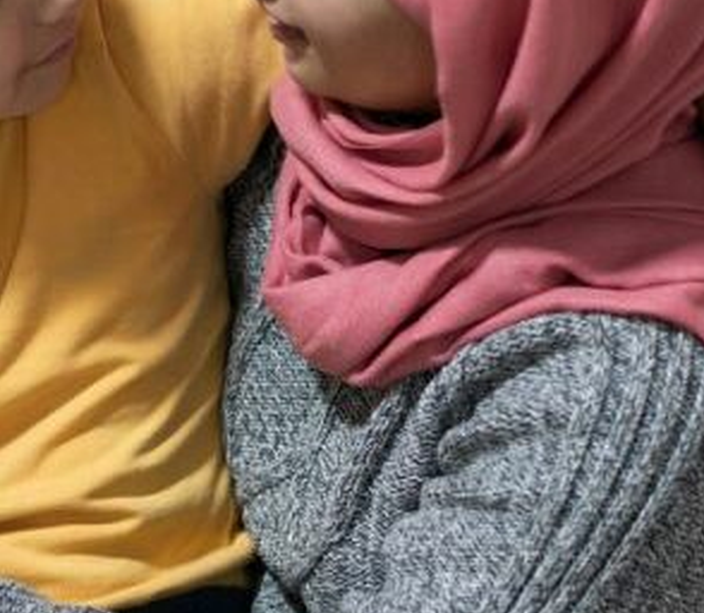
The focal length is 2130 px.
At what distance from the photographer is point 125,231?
1218 millimetres

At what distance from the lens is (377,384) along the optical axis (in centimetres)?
108

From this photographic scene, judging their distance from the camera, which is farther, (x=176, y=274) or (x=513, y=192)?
(x=176, y=274)

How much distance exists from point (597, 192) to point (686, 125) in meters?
0.08

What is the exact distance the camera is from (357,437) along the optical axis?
1.10 m

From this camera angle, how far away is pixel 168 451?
3.94ft

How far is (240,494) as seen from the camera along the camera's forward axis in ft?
3.94

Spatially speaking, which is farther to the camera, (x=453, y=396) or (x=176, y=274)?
(x=176, y=274)

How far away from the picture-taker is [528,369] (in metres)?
0.99

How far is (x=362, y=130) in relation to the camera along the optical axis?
3.54 feet

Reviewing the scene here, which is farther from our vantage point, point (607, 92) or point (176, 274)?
point (176, 274)

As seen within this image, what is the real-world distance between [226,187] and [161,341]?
0.11m

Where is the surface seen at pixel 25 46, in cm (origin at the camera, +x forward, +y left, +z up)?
(115, 18, 14)

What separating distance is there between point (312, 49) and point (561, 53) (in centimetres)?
14

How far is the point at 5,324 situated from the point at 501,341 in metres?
0.33

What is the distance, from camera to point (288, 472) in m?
1.15

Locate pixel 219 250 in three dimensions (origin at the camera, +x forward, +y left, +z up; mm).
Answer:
(1261, 78, 33)

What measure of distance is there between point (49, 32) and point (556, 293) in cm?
35

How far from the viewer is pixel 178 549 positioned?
1.21 metres

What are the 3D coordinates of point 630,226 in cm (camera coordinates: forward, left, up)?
(101, -13, 4)

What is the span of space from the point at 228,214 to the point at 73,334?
0.43ft
